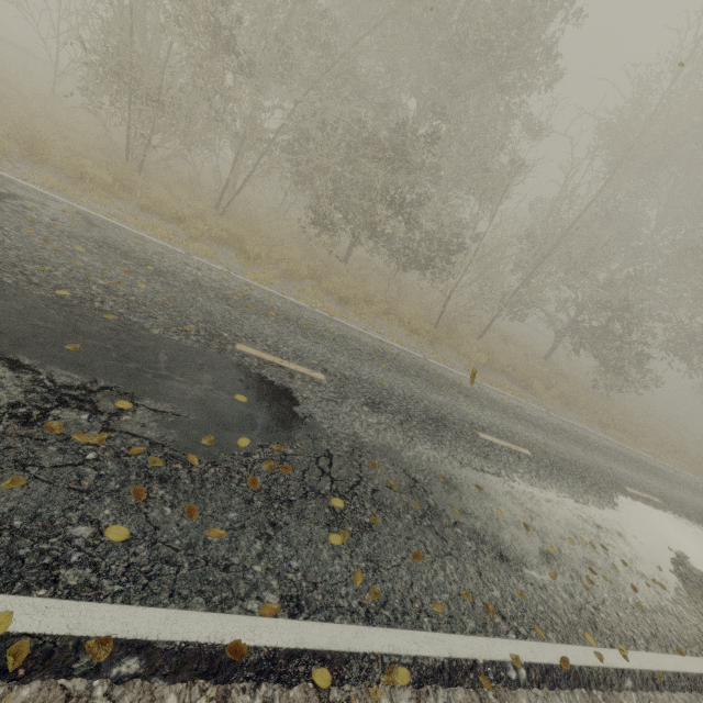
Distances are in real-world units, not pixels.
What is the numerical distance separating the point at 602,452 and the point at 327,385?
998 cm

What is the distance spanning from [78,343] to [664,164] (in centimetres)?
2298

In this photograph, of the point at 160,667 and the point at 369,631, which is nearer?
the point at 160,667

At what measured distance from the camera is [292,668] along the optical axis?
7.97 ft

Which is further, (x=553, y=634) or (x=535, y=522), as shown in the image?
(x=535, y=522)

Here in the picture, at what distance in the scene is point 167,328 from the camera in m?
4.81

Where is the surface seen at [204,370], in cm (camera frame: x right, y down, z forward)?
(-186, 24, 445)

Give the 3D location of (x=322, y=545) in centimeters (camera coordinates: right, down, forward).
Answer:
(-27, 179, 324)

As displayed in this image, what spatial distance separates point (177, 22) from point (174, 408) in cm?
1250

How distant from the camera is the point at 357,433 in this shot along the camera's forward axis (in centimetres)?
497

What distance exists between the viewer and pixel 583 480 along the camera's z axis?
7.83 m

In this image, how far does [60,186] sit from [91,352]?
265 inches

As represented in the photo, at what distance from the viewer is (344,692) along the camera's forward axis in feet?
8.21

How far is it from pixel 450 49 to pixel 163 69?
9418mm

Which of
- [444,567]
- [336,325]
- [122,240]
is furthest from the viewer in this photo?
[336,325]

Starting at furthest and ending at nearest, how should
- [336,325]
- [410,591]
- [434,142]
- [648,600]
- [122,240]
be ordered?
[434,142]
[336,325]
[122,240]
[648,600]
[410,591]

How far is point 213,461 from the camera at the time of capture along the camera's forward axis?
3.39 metres

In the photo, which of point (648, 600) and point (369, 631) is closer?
point (369, 631)

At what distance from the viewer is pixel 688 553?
7.32m

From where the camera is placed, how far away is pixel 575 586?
4.58m

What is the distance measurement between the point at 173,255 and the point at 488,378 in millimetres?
10218

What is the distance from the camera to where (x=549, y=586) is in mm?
4340

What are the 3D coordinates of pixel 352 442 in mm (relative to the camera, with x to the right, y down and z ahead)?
(7, 1220, 4730)
